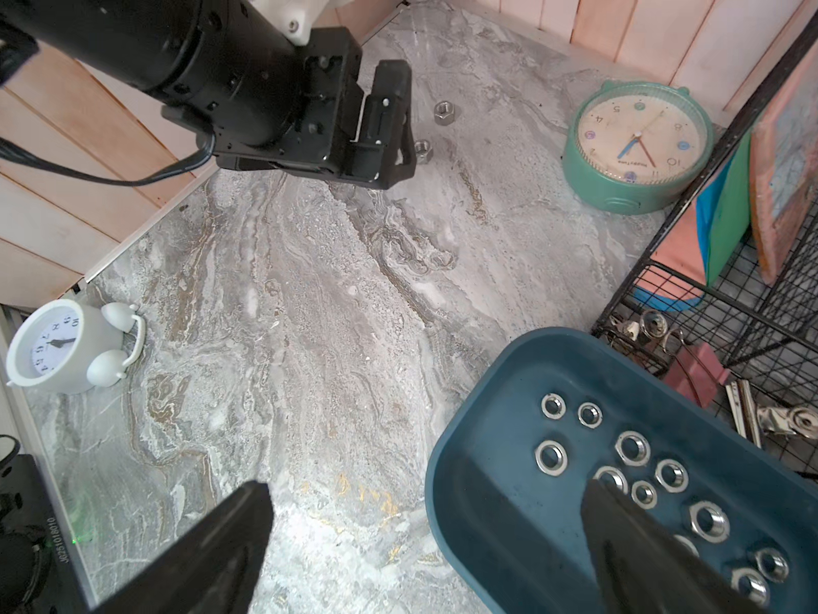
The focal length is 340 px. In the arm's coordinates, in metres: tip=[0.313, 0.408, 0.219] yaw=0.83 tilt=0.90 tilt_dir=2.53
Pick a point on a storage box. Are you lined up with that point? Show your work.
Storage box: pixel (490, 558)
Going straight down, the gripper lands at: (471, 480)
Gap right in the picture ≈ 0.011 m
Gap up in the picture ≈ -0.047 m
Picture right, in the arm's axes = (cos(yaw), sin(yaw)) = (cos(0.83), sin(0.83)) = (0.675, 0.738)
Picture up, in the arm's axes = (-sin(yaw), cos(yaw)) = (-0.738, 0.675)
Move = gap right · picture right + gap up · picture up = 0.011 · (0.675, 0.738) + (-0.047) · (-0.738, 0.675) = (0.042, -0.024) m
New position = tip + move = (0.313, 0.408) + (0.042, -0.024) = (0.355, 0.384) m
Distance to move = √(0.042² + (-0.024)²) = 0.048 m
Lined up (within 0.02 m)? 0.048 ≥ 0.02, so no
